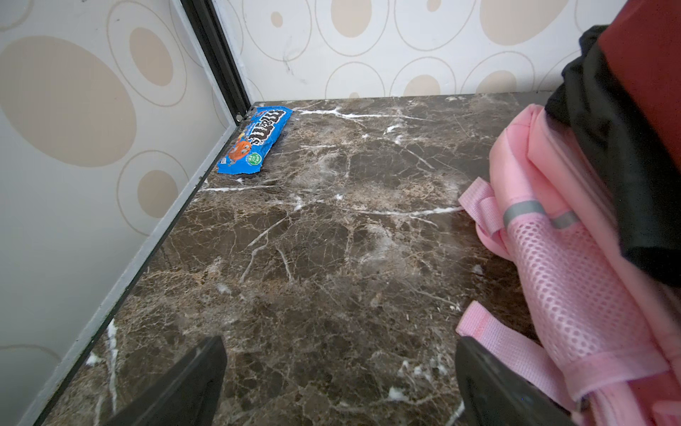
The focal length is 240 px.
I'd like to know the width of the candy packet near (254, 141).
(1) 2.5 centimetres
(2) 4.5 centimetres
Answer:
(2)
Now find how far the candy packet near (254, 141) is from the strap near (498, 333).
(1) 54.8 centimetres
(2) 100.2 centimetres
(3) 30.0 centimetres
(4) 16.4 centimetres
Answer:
(3)
